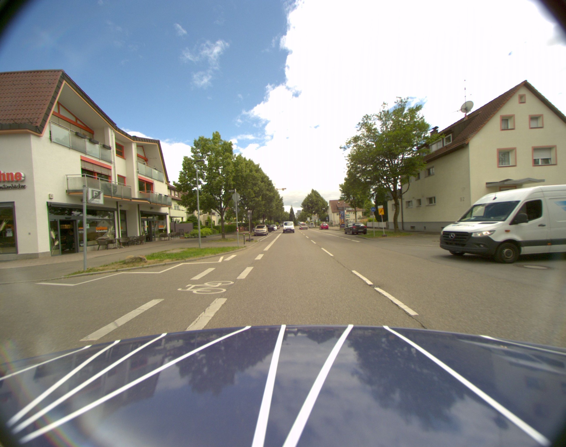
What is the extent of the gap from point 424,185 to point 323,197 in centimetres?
4517

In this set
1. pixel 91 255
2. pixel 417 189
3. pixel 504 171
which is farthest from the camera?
pixel 417 189

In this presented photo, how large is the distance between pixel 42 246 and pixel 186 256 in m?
8.00

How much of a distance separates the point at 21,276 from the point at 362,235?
75.5ft

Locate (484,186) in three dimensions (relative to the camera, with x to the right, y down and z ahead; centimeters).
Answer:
(1508, -291, 1496)

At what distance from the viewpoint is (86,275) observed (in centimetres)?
726

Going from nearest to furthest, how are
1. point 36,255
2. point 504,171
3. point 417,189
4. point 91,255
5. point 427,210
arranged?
point 36,255
point 91,255
point 504,171
point 427,210
point 417,189

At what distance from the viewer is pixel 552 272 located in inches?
230

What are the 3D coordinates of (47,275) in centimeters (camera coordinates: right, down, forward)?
(-901, 189, 758)

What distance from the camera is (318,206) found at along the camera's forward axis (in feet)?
209

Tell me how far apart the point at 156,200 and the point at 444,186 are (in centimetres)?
2668

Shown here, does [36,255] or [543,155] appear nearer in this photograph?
[36,255]

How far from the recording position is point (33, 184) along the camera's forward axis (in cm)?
1048

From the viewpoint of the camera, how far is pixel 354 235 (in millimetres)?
22924

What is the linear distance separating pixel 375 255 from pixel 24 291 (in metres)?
12.6

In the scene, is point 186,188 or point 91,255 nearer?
point 91,255

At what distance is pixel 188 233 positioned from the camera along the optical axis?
28.2 m

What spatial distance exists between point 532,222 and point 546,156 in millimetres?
15037

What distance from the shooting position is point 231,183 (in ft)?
57.4

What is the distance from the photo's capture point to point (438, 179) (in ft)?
59.8

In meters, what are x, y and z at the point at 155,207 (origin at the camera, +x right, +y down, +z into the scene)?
(-13.30, -1.93, 20.55)

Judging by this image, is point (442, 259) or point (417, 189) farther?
point (417, 189)

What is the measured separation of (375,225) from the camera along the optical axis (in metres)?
33.0
